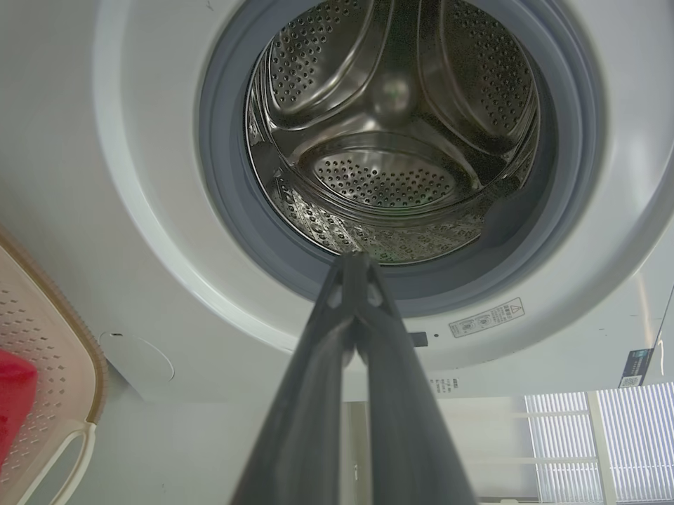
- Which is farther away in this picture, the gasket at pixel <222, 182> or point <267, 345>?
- Point <267, 345> is farther.
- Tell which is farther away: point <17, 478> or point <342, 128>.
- The more distant is point <342, 128>.
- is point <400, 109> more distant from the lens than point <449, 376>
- Yep.
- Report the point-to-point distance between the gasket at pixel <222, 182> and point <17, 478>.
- They're about 34.6 cm apart.
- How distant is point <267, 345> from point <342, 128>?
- Best guess: 44.1 cm.
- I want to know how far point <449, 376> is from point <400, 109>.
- About 47.5 cm apart.
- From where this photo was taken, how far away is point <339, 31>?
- I'd estimate 58.5 cm.
